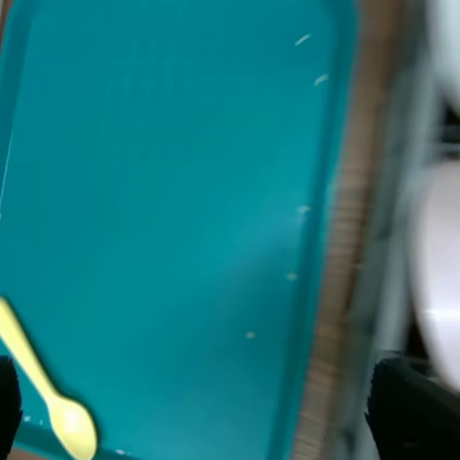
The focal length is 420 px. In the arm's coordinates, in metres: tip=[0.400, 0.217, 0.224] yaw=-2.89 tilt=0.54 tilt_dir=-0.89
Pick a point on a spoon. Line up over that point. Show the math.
Spoon: at (73, 426)
Going straight down, the gripper lands at: (267, 292)
Offset right in the image ≈ -0.155 m
Offset up in the image ≈ -0.111 m
Image right, in the arm's axes = (cos(yaw), sin(yaw)) = (cos(-2.89), sin(-2.89)) = (-0.969, -0.249)
Image up, in the arm's axes = (-sin(yaw), cos(yaw)) = (0.249, -0.969)
Move = offset right * image right + offset up * image up = -0.155 * (-0.969, -0.249) + (-0.111) * (0.249, -0.969) = (0.123, 0.146) m
New position = tip + move = (0.400, 0.217) + (0.123, 0.146) = (0.523, 0.363) m
Distance to move = sqrt(0.123^2 + 0.146^2) = 0.191 m
Lined up before the move (within 0.02 m)? 0.191 >= 0.02, so no
